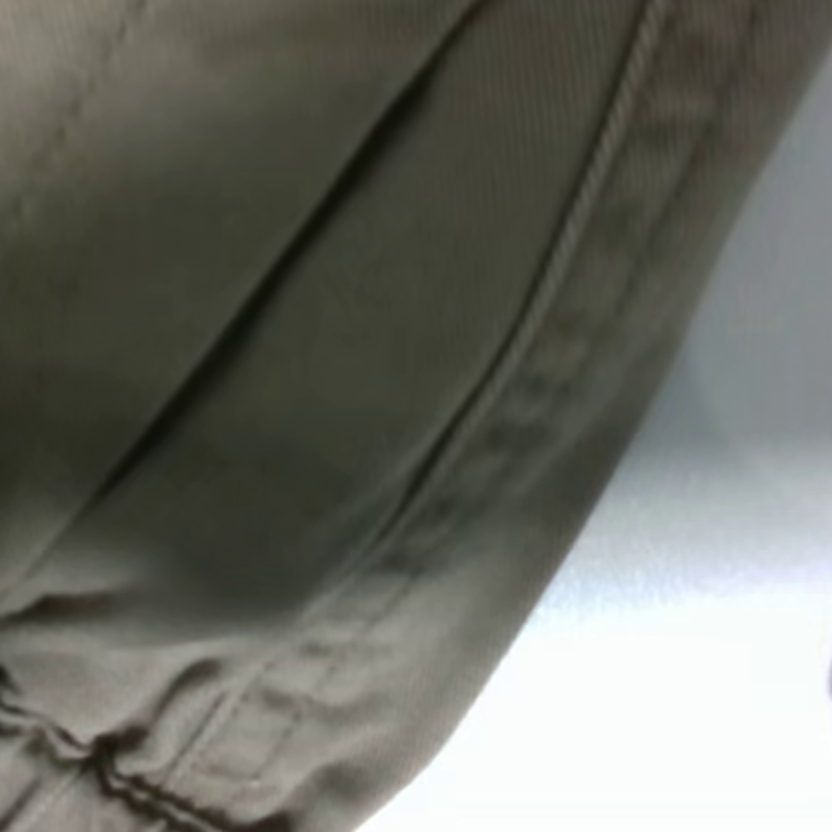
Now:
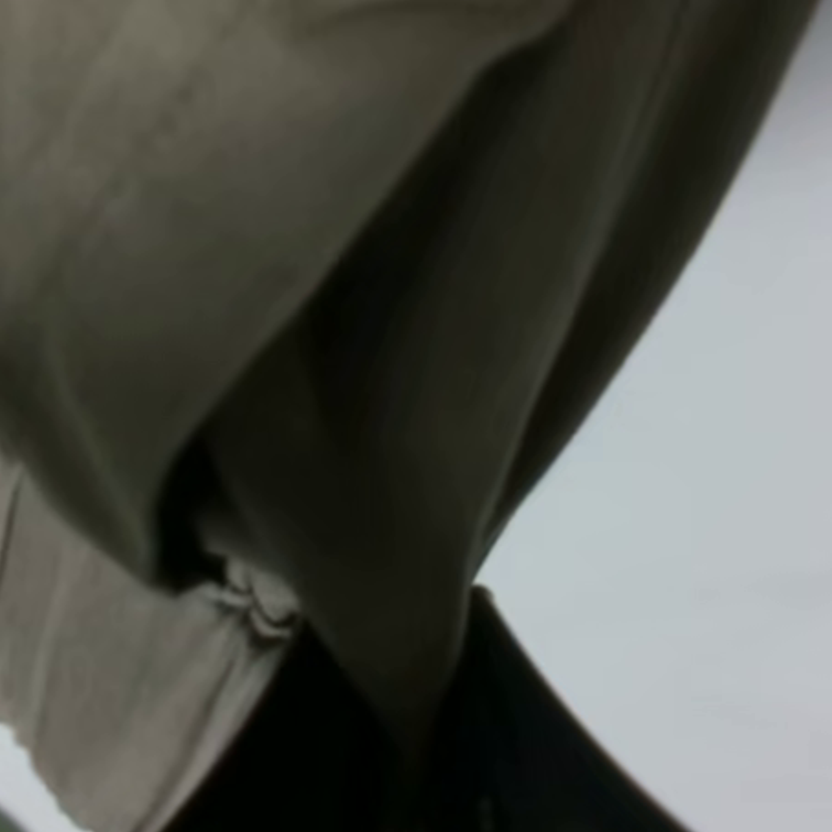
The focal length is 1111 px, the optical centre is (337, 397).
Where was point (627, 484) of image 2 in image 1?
out of view
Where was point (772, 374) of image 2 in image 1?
out of view
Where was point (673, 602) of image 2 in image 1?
out of view
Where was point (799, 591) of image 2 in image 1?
out of view
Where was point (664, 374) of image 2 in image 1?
out of view
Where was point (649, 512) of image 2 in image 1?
out of view
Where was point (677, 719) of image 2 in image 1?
out of view
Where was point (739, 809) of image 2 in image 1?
out of view
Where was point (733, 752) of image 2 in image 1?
out of view
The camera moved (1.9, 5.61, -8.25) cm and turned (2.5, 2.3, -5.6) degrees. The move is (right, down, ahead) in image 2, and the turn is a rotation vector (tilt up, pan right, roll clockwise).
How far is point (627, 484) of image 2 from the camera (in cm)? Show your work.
Same point in image 1: out of view, so can't triangulate
Estimated depth ≈ 22.1 cm
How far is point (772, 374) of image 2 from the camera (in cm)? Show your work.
Same point in image 1: out of view, so can't triangulate
Estimated depth ≈ 21.1 cm
